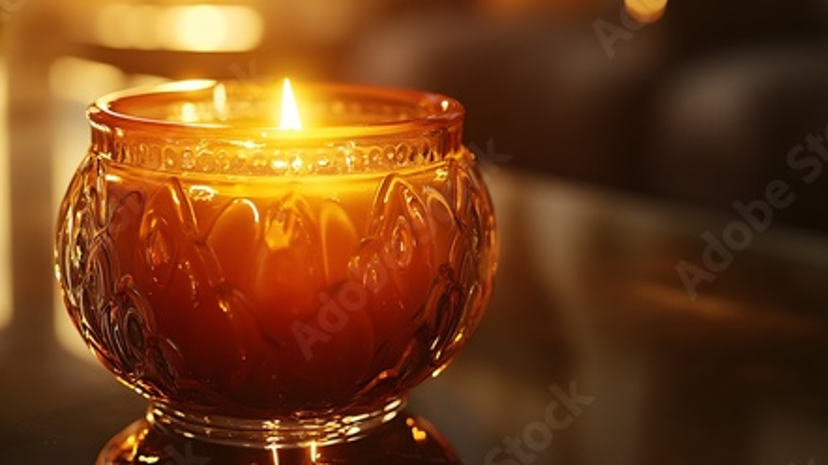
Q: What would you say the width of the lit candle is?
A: 10.0 cm.
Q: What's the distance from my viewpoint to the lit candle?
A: 44.2 cm.
